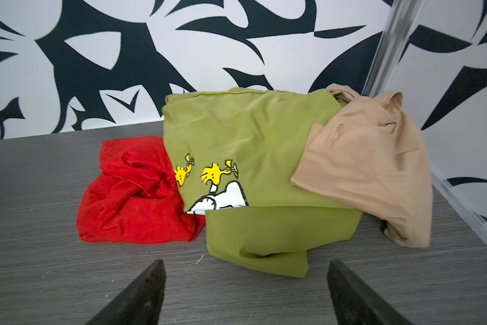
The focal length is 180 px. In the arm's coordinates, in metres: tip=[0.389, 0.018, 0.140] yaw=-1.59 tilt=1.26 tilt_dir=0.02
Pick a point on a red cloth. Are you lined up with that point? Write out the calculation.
Red cloth: pixel (132, 204)
Where the gripper would land if it went straight down: (263, 314)
Error right in the picture ~ -0.157 m
Error up in the picture ~ 0.101 m
Picture right, in the arm's axes = (cos(yaw), sin(yaw)) = (cos(-1.59), sin(-1.59)) = (-0.019, -1.000)
Picture up, in the arm's axes = (-sin(yaw), cos(yaw)) = (1.000, -0.019)
Move = error right * picture right + error up * picture up = -0.157 * (-0.019, -1.000) + 0.101 * (1.000, -0.019) = (0.104, 0.155) m
Goal = tip + move = (0.389, 0.018) + (0.104, 0.155) = (0.493, 0.173) m
Length of the move = sqrt(0.104**2 + 0.155**2) = 0.187 m
Lined up (within 0.02 m)? 0.187 >= 0.02, so no
